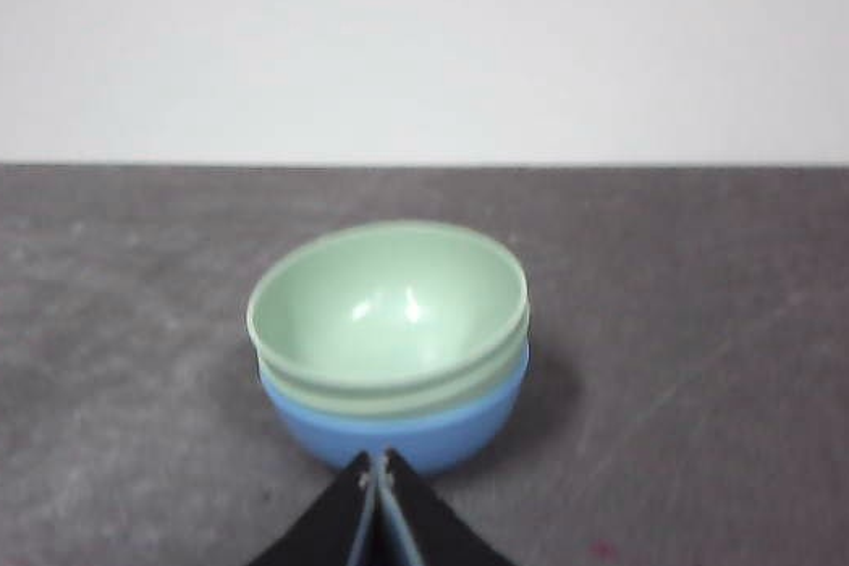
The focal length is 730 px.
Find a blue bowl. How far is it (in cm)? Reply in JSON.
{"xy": [439, 440], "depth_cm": 32.1}
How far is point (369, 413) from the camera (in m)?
0.31
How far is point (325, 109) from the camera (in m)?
0.77
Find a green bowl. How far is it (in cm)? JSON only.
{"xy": [388, 319], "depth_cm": 40.7}
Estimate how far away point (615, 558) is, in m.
0.31
